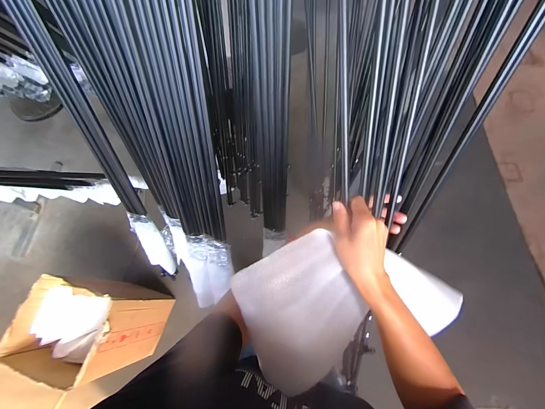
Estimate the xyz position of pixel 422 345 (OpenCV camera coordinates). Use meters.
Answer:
(0.187, 0.176, 0.325)

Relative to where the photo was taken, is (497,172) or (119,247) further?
(119,247)

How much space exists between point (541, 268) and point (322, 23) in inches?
62.59

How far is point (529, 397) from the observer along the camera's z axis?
111.4 cm

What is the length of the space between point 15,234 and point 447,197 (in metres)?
2.43

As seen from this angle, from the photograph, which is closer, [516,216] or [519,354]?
[519,354]

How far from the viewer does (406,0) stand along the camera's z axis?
1.569ft

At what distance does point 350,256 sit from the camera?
329 mm

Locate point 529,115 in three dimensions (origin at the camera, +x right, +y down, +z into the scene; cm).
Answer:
(160.2, -55.2, 165.7)

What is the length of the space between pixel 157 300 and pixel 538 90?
100.35 inches

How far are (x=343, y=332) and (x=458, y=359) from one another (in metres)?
1.34

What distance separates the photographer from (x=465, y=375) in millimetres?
1227

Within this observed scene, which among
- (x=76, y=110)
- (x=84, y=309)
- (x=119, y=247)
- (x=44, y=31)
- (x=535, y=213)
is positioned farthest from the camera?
(x=119, y=247)

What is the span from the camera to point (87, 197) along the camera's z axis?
1.00 metres

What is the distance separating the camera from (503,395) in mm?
1150

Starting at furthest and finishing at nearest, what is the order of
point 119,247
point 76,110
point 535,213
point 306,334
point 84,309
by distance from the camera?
point 119,247 → point 535,213 → point 84,309 → point 76,110 → point 306,334

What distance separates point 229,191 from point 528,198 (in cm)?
163.7

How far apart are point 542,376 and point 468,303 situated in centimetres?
36.2

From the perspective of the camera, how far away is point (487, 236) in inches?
54.78

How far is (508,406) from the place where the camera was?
1131mm

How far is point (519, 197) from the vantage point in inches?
57.42

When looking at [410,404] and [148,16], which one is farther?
[148,16]

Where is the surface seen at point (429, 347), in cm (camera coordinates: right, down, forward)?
(19.7, 18.0, 32.7)
